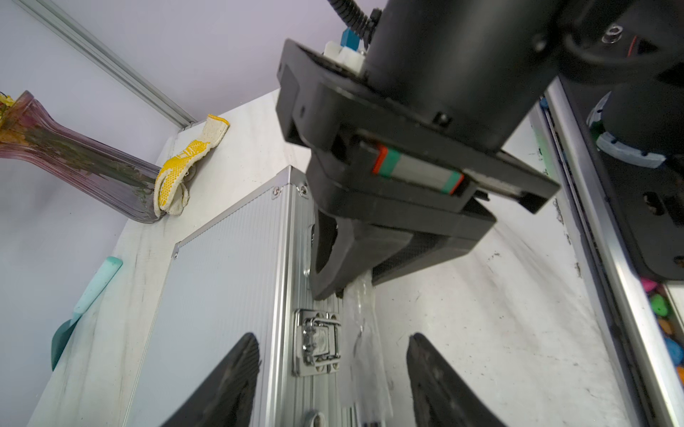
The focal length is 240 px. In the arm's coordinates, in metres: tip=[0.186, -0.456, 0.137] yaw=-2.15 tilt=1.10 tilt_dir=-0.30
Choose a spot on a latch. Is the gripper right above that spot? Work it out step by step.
Latch: pixel (317, 342)
Spot straight below the gripper: (413, 357)
Gap right in the image ≈ -0.023 m
Gap up in the image ≈ 0.004 m
Image right, in the arm's axes = (cos(yaw), sin(yaw)) = (cos(-2.15), sin(-2.15)) = (-0.547, -0.837)
Image up, in the arm's axes = (-sin(yaw), cos(yaw)) = (0.837, -0.547)
Move = gap right * image right + gap up * image up = -0.023 * (-0.547, -0.837) + 0.004 * (0.837, -0.547) = (0.016, 0.017) m
New position = tip + move = (0.186, -0.456) + (0.016, 0.017) = (0.202, -0.439) m
Distance to move = sqrt(0.016^2 + 0.017^2) = 0.023 m
Lined up (within 0.02 m)? 0.023 >= 0.02, so no
